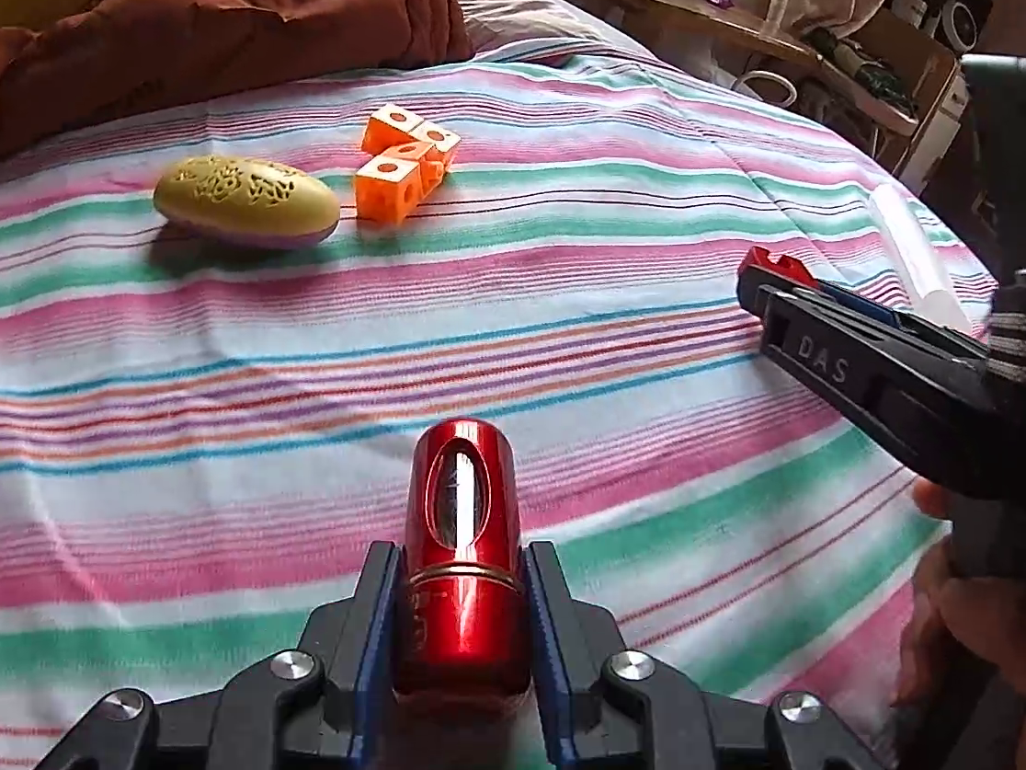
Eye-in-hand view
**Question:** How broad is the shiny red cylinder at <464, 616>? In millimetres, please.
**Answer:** 23mm

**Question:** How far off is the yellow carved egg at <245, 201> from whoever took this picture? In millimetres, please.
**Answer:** 178mm

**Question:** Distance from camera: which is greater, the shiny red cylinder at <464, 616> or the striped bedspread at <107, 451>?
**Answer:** The striped bedspread

